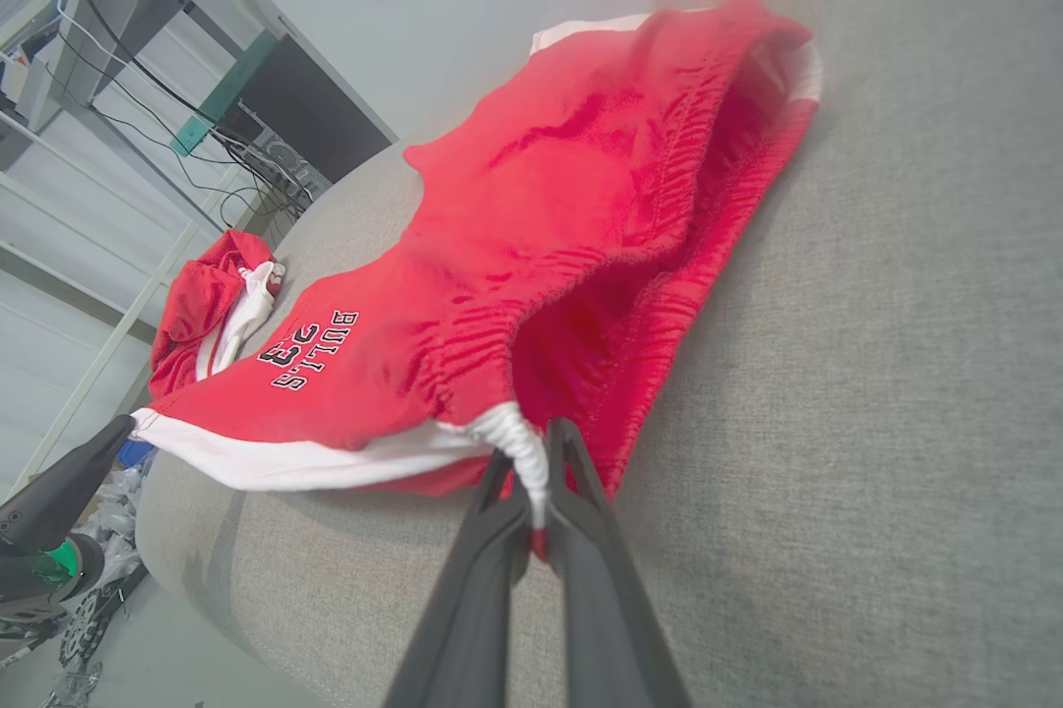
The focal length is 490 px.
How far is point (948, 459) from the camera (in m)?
0.107
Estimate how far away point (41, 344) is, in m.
1.730
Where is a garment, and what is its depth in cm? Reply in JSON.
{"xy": [224, 288], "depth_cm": 42.8}
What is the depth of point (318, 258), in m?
0.416
